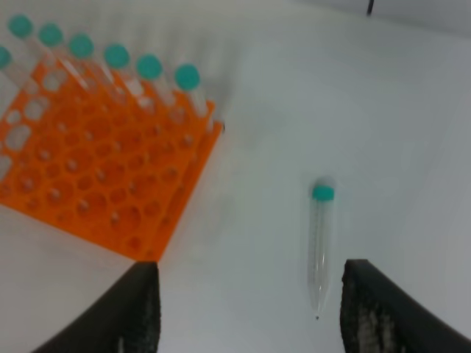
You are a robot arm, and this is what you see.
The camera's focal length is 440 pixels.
Give me the side offset to the rack at 96,184, measured from the fingertips. I need it in cm. Roughly is fine.
13 centimeters left
The tube at 320,246, left of the hand or right of it?
right
Tool tip moves 11 centimeters along its heading. Still short of the tube at 320,246 afterwards? Answer yes or no.
yes
how far ahead of the gripper tips is the rack at 96,184 along its axis
I need it in cm. Roughly is fine.
28 centimeters
